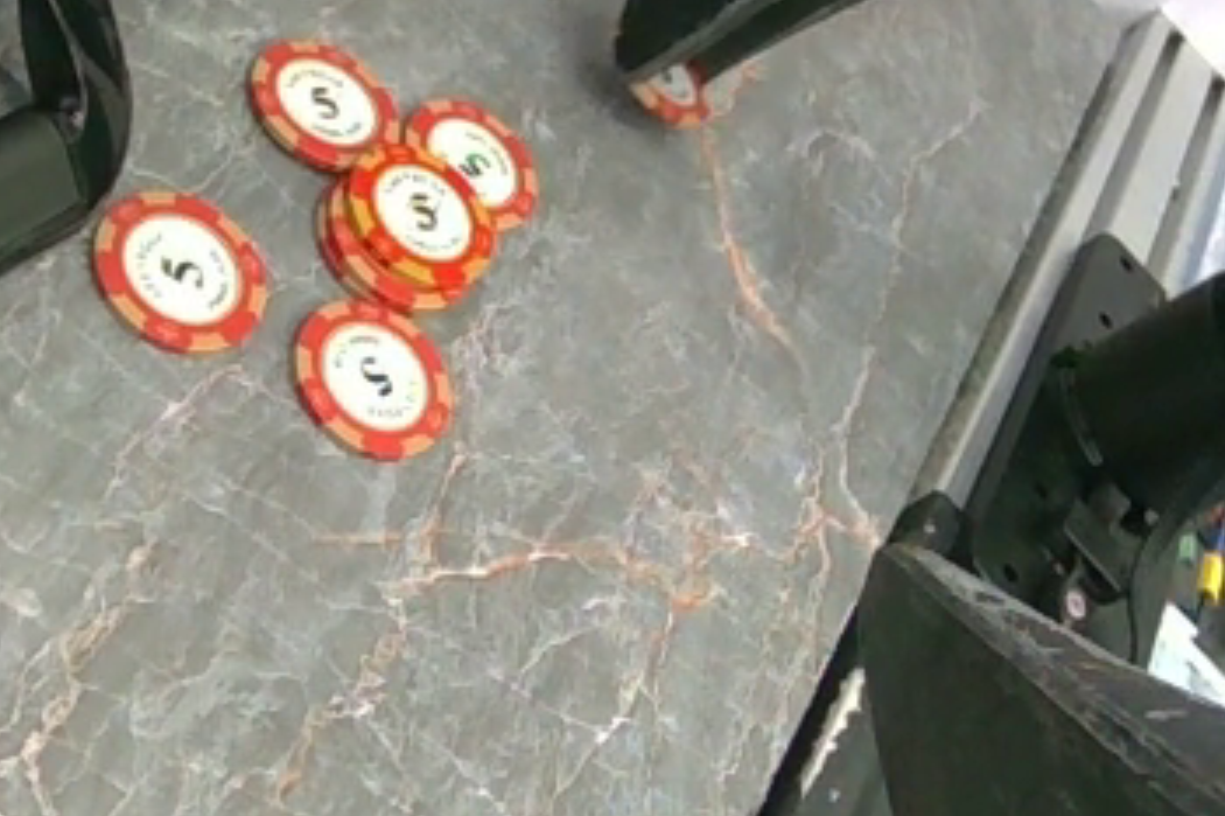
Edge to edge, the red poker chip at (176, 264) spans 0.038 meters.
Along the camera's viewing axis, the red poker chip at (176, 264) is 0.328 meters out.
